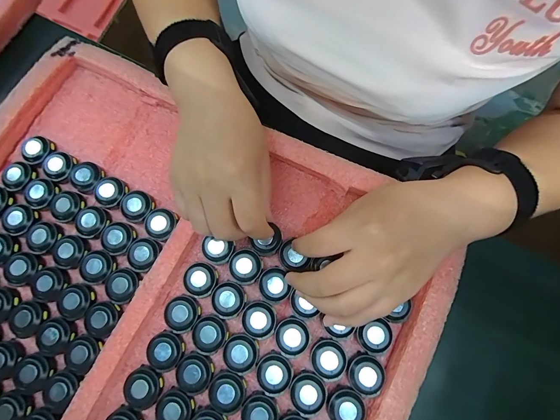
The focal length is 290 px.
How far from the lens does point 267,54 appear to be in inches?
12.82

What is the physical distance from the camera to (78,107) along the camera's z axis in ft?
1.019

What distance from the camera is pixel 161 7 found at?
273 mm

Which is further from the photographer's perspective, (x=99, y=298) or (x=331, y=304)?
(x=99, y=298)

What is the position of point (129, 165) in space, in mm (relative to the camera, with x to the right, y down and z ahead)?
(-152, -45, 293)

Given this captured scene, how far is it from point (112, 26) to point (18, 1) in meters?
0.145

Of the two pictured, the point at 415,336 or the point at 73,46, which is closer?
the point at 415,336

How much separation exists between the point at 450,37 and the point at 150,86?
26.6cm

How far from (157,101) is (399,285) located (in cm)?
28.6

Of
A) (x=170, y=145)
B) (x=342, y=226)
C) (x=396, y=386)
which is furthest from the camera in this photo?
(x=170, y=145)

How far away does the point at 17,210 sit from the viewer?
272 mm

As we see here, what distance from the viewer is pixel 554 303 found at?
36.8 centimetres

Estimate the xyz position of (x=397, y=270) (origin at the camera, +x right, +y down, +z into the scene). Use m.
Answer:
(0.079, 0.041, 0.195)

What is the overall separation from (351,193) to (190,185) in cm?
14.8

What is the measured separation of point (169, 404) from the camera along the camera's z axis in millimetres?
230

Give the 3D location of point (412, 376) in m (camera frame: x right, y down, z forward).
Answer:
(0.103, 0.130, 0.225)

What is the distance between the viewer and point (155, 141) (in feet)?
0.976

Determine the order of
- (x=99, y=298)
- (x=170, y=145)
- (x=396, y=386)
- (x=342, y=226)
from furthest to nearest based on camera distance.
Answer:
(x=170, y=145) > (x=99, y=298) > (x=396, y=386) > (x=342, y=226)

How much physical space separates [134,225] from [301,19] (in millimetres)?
226

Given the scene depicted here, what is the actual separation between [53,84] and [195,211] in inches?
9.28

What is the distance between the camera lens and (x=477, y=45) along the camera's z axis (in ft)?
0.627

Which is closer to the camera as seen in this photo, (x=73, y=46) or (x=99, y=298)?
(x=99, y=298)

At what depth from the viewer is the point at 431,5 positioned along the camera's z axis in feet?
0.602
